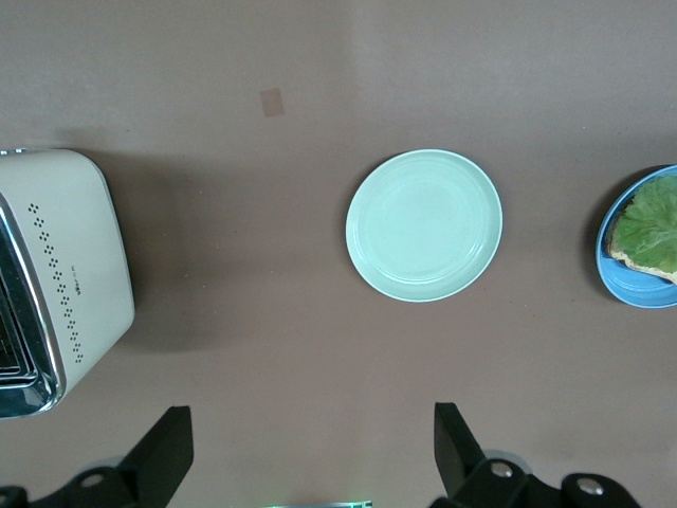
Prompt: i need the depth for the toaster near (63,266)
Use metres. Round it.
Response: The depth is 0.40 m.

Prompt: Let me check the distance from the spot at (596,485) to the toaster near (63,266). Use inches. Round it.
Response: 18 in or so.

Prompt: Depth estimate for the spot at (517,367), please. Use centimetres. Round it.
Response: 62 cm from the camera.

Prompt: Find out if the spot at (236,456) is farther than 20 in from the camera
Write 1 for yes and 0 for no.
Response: 1

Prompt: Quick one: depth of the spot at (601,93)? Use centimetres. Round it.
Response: Looks like 49 cm.

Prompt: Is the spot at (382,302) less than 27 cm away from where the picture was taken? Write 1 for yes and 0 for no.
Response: 0

